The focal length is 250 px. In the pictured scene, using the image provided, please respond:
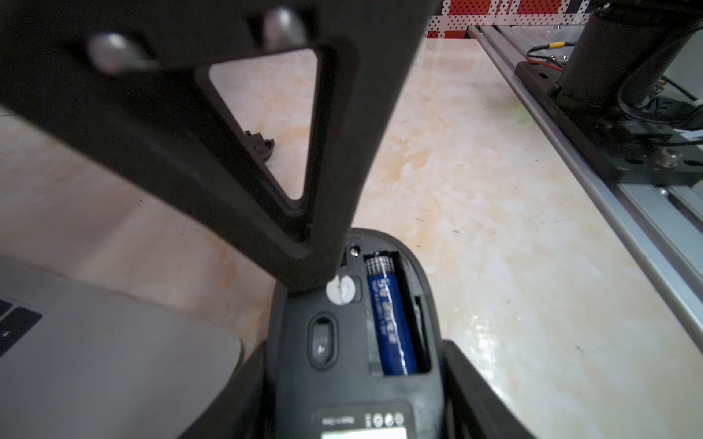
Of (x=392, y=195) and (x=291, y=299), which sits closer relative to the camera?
(x=291, y=299)

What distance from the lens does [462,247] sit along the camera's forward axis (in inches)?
5.31

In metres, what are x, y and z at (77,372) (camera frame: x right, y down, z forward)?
(-0.103, 0.054, 0.092)

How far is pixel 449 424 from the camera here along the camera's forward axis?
0.234 feet

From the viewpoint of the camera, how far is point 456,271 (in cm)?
12.5

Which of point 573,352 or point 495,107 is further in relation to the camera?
point 495,107

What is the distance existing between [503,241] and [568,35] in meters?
0.45

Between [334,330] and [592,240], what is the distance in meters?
0.15

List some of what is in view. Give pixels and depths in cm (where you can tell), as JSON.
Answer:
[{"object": "blue battery", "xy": [387, 323], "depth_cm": 8.0}, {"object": "curved black mouse cover", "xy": [260, 146]}]

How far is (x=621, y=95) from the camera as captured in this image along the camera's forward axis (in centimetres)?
18.4

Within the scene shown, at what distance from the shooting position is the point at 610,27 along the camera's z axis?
17.2 centimetres

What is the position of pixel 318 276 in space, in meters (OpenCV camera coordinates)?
(-0.011, 0.017, 0.075)

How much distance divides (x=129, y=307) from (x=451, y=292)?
0.14m

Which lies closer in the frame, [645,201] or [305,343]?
[305,343]

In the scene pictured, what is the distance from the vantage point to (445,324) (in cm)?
10.9

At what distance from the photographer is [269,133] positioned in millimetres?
218

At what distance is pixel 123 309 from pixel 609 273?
0.746ft

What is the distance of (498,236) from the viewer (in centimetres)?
13.9
